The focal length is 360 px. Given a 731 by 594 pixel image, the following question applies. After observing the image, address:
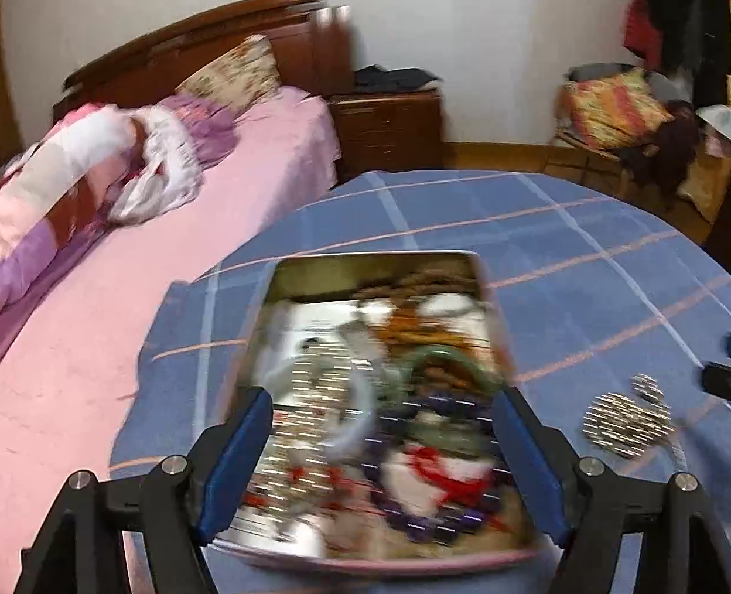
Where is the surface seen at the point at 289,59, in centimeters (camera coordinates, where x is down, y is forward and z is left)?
(-113.1, 142.8, 37.6)

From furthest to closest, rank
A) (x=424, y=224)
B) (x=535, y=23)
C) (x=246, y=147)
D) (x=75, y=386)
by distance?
(x=535, y=23), (x=246, y=147), (x=75, y=386), (x=424, y=224)

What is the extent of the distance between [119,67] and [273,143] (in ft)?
4.707

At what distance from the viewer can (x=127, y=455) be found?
0.611 ft

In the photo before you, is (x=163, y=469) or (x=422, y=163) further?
(x=422, y=163)

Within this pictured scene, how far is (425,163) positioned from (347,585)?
1.730 metres

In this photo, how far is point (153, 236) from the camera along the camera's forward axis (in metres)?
0.696

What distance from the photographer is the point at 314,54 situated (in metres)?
1.419

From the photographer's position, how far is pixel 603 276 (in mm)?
276

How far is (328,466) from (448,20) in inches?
81.36

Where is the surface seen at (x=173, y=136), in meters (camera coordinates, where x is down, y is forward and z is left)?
(-0.465, 0.869, 0.562)

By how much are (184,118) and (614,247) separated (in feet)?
3.813

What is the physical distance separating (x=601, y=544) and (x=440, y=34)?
82.42 inches

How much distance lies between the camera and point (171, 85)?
1.444m

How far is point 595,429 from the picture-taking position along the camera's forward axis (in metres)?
0.177

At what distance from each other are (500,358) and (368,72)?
1851mm

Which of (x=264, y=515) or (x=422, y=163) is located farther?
(x=422, y=163)

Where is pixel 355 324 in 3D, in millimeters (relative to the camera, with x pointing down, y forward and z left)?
(19, 244, 7)

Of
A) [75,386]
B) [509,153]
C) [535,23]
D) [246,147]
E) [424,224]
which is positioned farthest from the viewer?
[509,153]

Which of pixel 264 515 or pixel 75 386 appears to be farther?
pixel 75 386

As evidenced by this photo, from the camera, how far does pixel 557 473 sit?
66mm

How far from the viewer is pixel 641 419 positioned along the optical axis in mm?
172

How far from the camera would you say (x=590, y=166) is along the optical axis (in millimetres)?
1418
